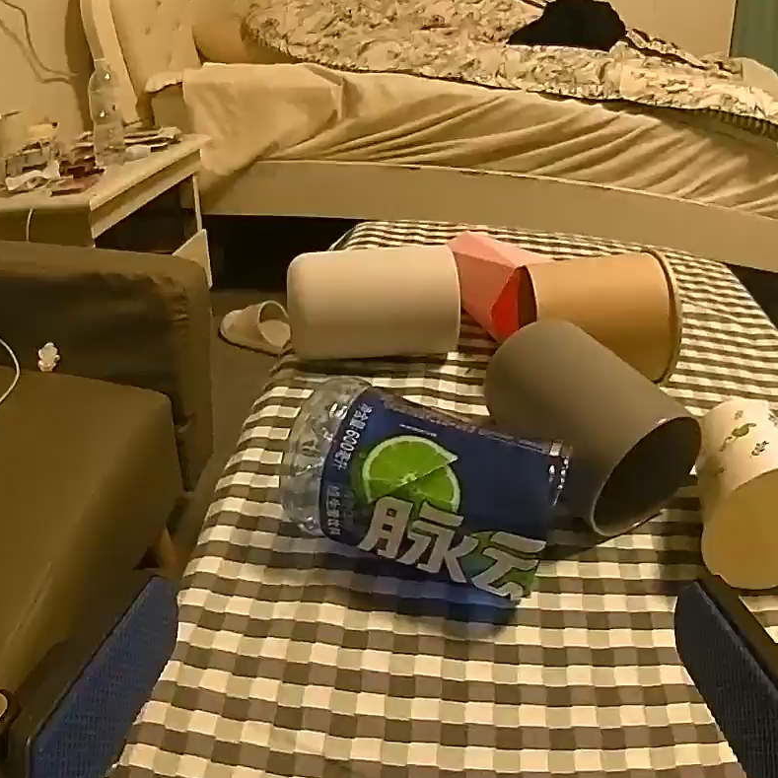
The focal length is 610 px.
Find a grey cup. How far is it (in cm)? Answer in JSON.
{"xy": [591, 426], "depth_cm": 25.6}
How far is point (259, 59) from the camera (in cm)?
140.7
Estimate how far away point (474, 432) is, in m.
0.232
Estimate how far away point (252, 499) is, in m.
0.286
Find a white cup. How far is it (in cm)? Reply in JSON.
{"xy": [374, 303], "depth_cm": 35.4}
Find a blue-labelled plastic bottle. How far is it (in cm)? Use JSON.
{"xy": [428, 496], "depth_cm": 22.0}
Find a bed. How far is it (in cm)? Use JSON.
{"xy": [497, 125], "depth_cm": 122.4}
